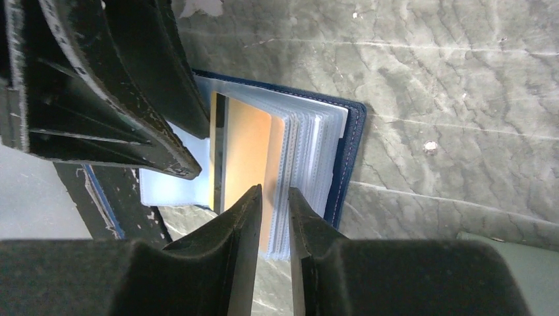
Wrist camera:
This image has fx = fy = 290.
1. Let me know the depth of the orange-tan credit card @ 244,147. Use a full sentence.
The estimated depth of the orange-tan credit card @ 244,147 from the camera is 161 mm.
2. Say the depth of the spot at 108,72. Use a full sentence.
From the viewpoint of this photo, the spot at 108,72 is 105 mm away.
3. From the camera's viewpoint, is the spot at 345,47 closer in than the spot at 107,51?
No.
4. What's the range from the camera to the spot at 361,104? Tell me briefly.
The depth at the spot at 361,104 is 151 mm.
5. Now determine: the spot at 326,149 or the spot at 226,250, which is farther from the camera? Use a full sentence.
From the camera's viewpoint, the farther of the spot at 326,149 and the spot at 226,250 is the spot at 326,149.
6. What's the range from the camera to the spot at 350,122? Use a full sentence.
From the viewpoint of this photo, the spot at 350,122 is 152 mm away.
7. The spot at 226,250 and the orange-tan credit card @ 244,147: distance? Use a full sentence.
A string stretched from the spot at 226,250 to the orange-tan credit card @ 244,147 would measure 96 mm.
